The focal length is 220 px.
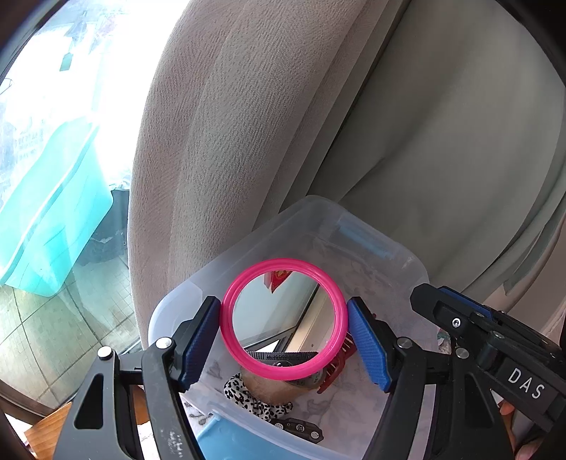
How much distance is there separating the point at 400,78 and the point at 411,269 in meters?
0.34

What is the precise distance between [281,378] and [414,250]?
1.475 ft

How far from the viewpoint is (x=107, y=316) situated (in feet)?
2.41

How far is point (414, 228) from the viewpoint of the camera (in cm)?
39.7

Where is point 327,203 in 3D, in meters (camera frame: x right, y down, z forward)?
(0.067, -0.056, 0.305)

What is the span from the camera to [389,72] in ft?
0.88

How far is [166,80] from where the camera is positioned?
81mm

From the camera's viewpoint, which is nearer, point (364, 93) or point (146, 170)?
point (146, 170)

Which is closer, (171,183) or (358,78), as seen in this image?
(171,183)

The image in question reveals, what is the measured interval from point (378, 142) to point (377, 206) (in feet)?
0.44

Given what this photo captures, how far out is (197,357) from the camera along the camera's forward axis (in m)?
0.07

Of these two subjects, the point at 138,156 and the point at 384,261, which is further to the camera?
the point at 384,261

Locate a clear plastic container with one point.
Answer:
(354, 234)

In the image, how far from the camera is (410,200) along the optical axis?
1.218 feet

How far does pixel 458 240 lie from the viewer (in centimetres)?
36.3

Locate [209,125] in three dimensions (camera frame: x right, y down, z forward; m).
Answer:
(-0.039, -0.064, 0.103)

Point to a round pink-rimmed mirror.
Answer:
(283,318)

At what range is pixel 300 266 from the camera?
4.80 inches

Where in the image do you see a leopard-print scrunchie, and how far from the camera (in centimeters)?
[248, 400], 17.6 centimeters

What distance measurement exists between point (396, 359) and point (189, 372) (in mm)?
74
